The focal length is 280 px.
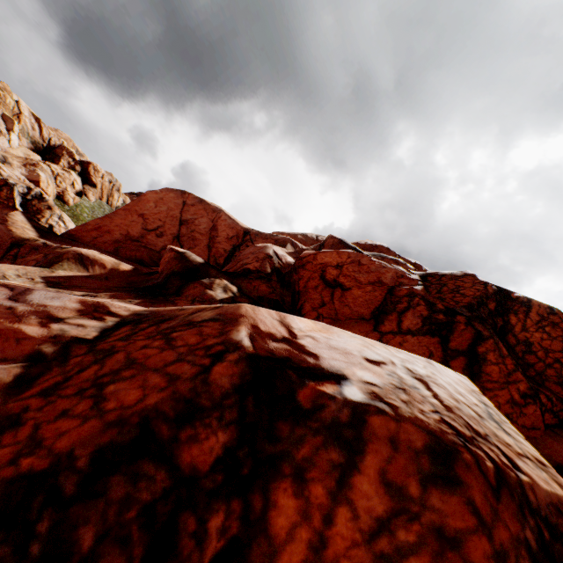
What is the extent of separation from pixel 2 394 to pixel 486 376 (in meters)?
15.2

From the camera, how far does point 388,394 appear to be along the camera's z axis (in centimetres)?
440

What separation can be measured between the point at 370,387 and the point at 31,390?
16.7 ft

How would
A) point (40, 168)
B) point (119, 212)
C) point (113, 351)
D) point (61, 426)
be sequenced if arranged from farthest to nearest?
point (40, 168) > point (119, 212) > point (113, 351) > point (61, 426)

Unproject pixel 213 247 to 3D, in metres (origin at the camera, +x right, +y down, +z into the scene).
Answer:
(-6.25, -3.11, 25.81)

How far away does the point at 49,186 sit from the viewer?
38375 mm

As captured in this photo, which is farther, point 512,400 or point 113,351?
point 512,400

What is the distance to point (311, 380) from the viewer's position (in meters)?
4.06

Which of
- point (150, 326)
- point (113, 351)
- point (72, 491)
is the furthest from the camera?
point (150, 326)

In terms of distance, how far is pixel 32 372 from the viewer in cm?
439

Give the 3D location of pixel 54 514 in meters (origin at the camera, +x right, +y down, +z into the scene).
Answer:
(-2.20, 2.26, 2.73)

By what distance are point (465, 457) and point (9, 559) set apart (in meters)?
4.73

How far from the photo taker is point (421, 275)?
16547 millimetres

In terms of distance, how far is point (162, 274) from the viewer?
16.8m

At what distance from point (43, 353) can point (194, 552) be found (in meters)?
3.89

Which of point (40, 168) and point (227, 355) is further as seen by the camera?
point (40, 168)

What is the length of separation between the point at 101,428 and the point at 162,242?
25.8 m

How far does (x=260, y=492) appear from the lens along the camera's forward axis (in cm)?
348

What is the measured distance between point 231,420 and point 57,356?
329 centimetres

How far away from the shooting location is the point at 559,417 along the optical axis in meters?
11.9

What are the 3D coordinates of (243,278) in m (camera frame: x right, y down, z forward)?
(-2.39, -0.19, 17.61)

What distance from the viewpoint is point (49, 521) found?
2.69 metres

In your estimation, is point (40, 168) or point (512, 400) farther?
point (40, 168)
